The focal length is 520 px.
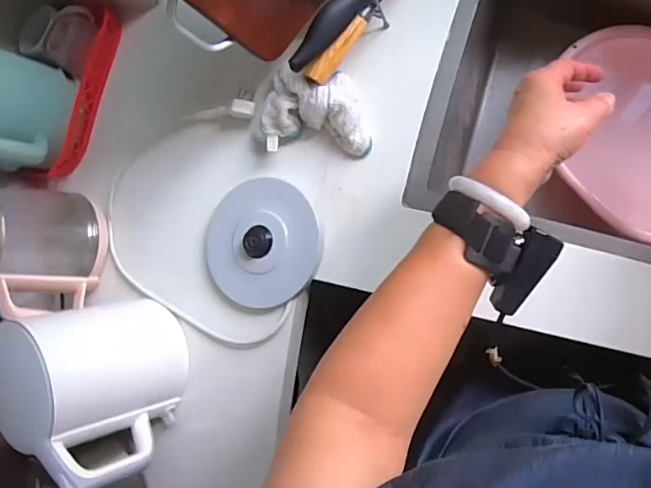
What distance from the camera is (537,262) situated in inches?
14.34

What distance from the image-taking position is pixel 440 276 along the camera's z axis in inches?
13.17

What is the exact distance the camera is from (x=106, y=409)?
27.44 inches

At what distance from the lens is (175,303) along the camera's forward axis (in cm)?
64.9

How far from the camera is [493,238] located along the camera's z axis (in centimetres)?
33.3

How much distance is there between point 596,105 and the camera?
1.148ft

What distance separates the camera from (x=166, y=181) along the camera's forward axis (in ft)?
2.183

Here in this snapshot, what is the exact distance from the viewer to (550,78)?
35.7 centimetres

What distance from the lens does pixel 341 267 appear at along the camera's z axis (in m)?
0.578
